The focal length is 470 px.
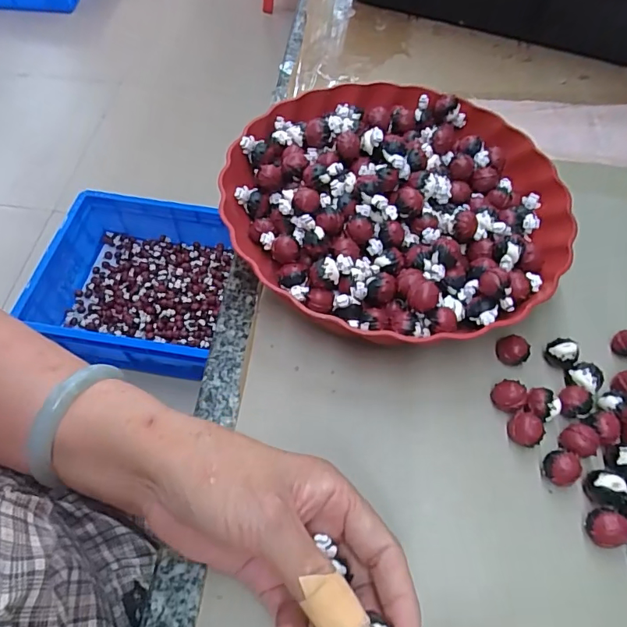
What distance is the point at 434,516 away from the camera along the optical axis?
0.266 m

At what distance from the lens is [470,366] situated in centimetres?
31.9

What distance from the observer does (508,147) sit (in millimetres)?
387

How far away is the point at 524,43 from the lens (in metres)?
0.553

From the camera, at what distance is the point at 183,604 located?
9.84 inches

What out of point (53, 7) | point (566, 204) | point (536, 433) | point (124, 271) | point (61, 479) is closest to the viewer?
point (61, 479)

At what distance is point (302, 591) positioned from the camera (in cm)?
18.8

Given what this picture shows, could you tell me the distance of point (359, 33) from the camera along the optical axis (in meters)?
0.546

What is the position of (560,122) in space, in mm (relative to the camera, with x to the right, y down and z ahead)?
(248, -193, 476)

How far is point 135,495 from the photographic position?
0.726 ft

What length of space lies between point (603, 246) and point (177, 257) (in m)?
1.027

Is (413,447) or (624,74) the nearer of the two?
(413,447)

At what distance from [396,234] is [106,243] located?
1.154 metres

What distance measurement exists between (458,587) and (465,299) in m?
0.172

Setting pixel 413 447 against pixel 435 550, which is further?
pixel 413 447

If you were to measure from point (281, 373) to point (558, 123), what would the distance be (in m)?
0.388

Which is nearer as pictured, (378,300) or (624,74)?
(378,300)

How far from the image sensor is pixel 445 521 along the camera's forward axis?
265mm

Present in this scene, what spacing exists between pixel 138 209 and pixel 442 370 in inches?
42.76

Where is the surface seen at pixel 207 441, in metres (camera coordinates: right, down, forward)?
(-0.048, 0.058, 0.214)

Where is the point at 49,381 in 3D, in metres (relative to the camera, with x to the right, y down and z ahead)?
(-0.136, 0.035, 0.245)

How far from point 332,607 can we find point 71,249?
1.223 metres

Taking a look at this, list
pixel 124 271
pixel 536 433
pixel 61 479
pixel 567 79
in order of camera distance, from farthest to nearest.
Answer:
pixel 124 271, pixel 567 79, pixel 536 433, pixel 61 479
